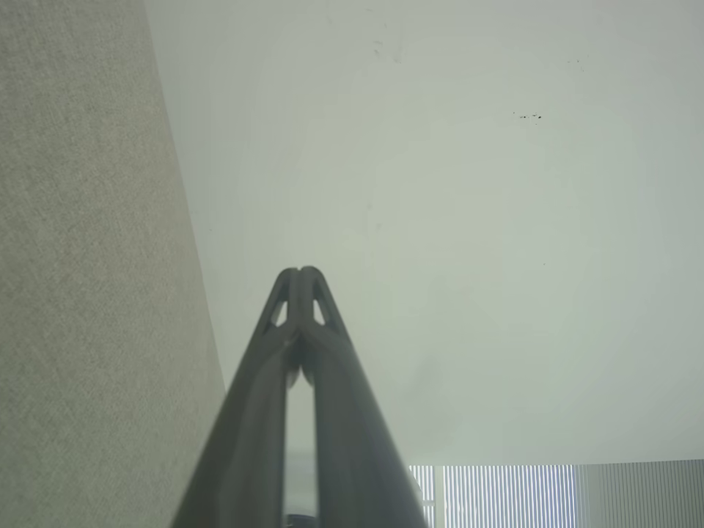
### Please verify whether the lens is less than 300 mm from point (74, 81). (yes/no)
Yes.

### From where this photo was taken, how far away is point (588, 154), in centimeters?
Roughly 64.4 cm.

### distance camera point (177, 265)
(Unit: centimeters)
33.5 cm.

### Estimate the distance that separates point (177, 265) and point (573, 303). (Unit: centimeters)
My estimate is 86.6 cm.

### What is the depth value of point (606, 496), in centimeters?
Estimated at 115.2 cm.

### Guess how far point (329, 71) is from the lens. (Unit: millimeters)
Close to 517 mm.

